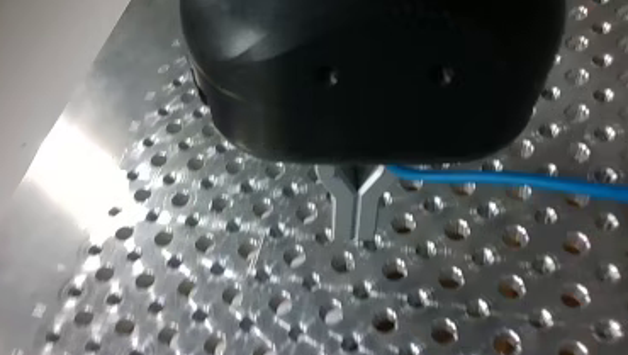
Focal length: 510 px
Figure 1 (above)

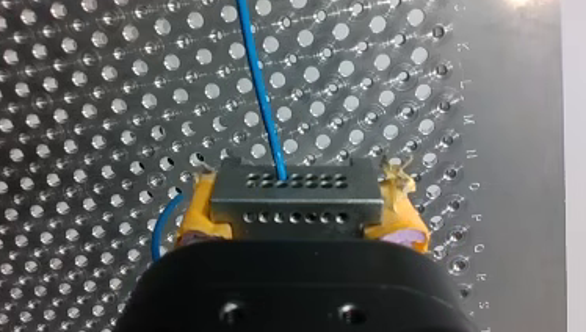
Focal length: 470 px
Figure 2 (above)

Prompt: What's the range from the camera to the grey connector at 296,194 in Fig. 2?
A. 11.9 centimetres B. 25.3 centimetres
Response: A

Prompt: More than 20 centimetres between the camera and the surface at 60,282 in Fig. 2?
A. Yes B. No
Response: A

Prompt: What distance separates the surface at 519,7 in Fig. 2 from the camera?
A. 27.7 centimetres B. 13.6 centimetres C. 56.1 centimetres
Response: A

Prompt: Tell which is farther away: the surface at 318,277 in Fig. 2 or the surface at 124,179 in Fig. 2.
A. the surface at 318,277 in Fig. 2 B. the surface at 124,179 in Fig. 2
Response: B

